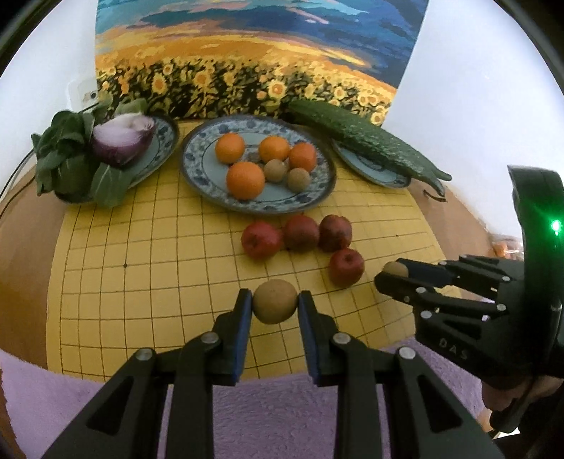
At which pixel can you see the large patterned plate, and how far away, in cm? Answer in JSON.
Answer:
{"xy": [196, 154], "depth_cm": 22.0}

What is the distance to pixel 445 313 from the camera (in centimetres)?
9.9

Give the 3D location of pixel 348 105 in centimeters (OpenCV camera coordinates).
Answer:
(11.6, -21.5, 32.1)

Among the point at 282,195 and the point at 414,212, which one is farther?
the point at 414,212

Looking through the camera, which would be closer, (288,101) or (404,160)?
(404,160)

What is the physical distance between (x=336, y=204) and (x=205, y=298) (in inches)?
6.63

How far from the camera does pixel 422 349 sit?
0.154 m

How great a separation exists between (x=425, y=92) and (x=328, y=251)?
38.9 cm

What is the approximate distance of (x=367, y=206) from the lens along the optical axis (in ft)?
0.829

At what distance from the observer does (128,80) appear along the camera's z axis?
195 millimetres

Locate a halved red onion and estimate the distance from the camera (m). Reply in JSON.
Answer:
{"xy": [123, 140], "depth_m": 0.155}

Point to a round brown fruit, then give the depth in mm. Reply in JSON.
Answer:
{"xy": [275, 300], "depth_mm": 110}

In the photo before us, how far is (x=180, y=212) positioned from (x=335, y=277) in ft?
0.486

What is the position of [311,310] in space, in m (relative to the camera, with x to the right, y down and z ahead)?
(0.014, 0.039, 0.099)

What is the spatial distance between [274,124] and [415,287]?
0.859 feet

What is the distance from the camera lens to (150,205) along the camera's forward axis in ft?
0.594

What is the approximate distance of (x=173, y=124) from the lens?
0.757ft

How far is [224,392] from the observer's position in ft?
0.364

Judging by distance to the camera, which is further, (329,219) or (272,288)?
(329,219)

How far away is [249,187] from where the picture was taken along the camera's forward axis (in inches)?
7.41

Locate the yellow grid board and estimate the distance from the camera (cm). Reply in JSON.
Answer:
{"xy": [139, 275], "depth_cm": 14.4}
